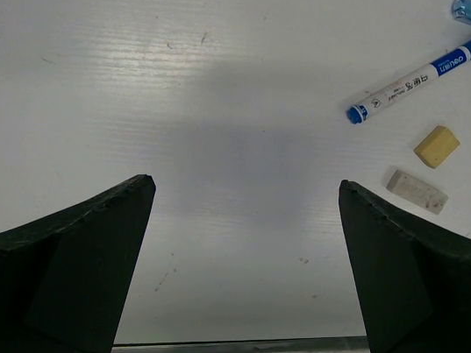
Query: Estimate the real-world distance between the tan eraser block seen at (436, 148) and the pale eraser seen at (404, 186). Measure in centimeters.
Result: 4.2
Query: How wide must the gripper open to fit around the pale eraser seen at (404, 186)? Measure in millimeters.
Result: 21
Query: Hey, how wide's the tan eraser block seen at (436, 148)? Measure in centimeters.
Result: 2.4
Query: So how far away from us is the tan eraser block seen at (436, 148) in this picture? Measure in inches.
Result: 11.7
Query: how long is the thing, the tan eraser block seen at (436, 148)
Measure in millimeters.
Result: 35
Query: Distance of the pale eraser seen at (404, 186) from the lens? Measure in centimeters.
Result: 30.3
